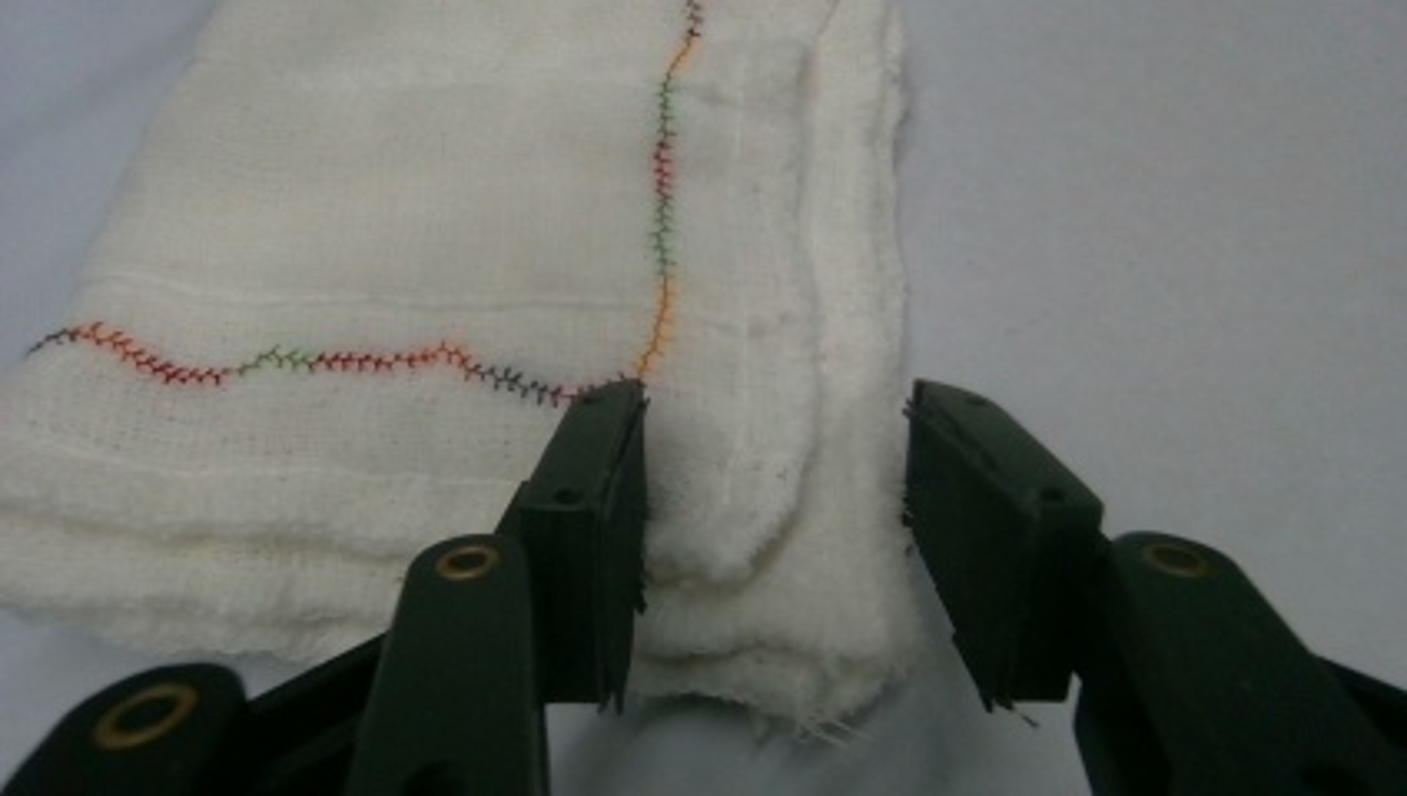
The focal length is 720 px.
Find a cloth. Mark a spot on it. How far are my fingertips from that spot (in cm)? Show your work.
Where the fingertips would meet: at (766, 446), depth ≈ 11.4 cm
Cloth: at (476, 207), depth ≈ 12.1 cm
Ahead = object depth - fingertip depth = 12.1 - 11.4 = 0.7 cm
Right of the fingertips ≈ -4.8 cm
Down from the fingertips ≈ -4.0 cm
Straight-line distance = √(ahead² + right² + down²) = √(0.7² + (-4.8)² + (-4.0)²) = 6.3 cm
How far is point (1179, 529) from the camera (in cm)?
11.1
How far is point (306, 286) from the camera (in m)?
0.102
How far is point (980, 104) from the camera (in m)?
0.152
